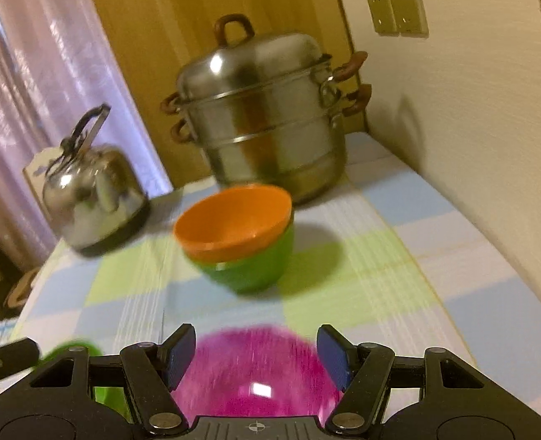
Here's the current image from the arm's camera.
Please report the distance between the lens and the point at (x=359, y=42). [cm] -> About 57.8cm.
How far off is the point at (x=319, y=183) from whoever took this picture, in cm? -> About 50.3cm.
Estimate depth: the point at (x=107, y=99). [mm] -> About 1341mm.
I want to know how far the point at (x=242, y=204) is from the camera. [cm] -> About 44.0cm.
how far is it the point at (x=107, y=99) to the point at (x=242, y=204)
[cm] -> About 132.7cm.
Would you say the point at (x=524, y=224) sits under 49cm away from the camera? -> Yes.
